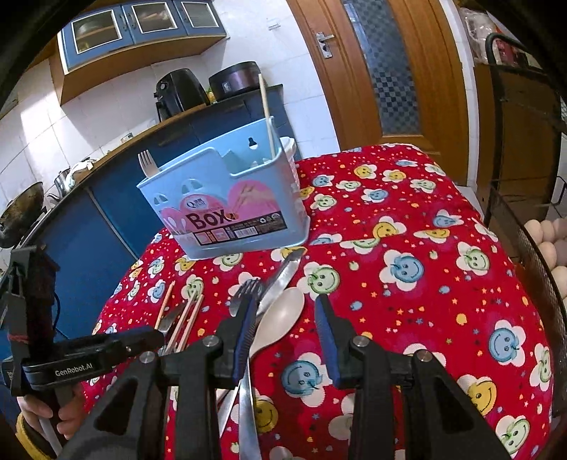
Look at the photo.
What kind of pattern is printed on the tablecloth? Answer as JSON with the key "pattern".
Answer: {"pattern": "floral"}
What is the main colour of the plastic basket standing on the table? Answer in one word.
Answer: Blue
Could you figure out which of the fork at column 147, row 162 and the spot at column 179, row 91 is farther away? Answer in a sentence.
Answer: Of the pair the fork at column 147, row 162 and the spot at column 179, row 91, the one farther out is the spot at column 179, row 91.
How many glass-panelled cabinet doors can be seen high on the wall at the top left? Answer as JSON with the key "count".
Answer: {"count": 3}
